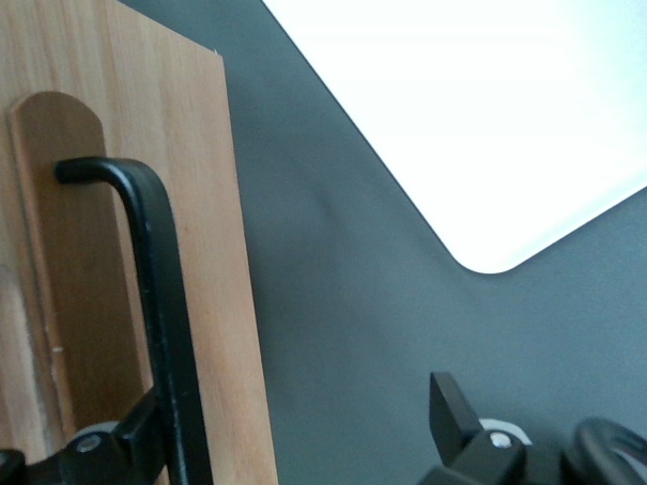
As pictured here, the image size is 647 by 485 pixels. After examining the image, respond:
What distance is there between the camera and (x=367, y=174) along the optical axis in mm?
371

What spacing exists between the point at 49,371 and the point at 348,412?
337 mm

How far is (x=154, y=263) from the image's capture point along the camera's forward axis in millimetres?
114

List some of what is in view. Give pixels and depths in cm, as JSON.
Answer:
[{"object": "handle", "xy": [158, 292], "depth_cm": 11.4}]

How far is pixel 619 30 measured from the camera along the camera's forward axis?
0.957ft

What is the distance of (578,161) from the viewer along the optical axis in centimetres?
31.2

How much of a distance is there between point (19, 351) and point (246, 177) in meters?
0.307

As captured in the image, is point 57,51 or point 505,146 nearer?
point 57,51

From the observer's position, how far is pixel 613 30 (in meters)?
0.293

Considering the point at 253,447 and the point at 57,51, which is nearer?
the point at 57,51

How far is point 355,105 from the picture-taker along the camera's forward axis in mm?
362

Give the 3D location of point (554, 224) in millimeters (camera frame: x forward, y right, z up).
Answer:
(325, 185, 14)

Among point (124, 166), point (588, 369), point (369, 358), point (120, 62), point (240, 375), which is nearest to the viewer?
point (124, 166)

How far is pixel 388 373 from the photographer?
0.393m

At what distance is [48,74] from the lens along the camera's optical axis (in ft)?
0.441

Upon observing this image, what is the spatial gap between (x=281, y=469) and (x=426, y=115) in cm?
39.7

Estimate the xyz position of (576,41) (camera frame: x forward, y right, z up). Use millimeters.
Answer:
(301, 190, 151)

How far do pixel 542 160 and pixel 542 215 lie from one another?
43mm
